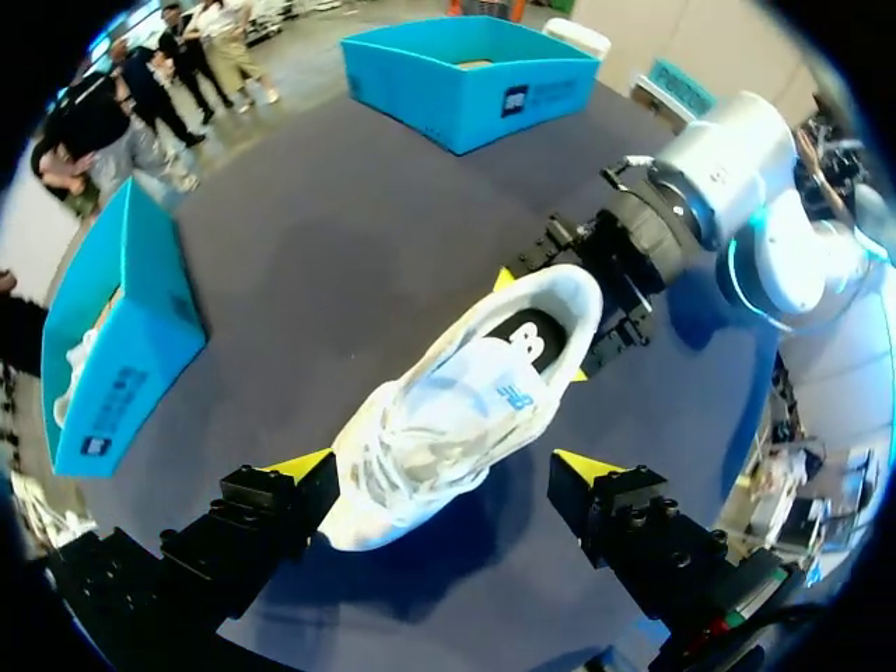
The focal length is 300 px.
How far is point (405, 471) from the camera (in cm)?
17.3
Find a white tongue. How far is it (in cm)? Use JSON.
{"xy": [455, 413], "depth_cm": 17.7}
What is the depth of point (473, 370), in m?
0.174
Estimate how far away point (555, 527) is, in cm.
23.9
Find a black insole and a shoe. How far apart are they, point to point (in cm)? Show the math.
Black insole: at (529, 328), depth ≈ 25.0 cm
Shoe: at (424, 440), depth ≈ 17.8 cm
Gap across the image ≈ 11.3 cm
Depth gap = 25.0 − 17.8 = 7.2 cm
Total distance = √(gap across the image² + depth gap²) = √(11.3² + 7.2²) = 13.4 cm
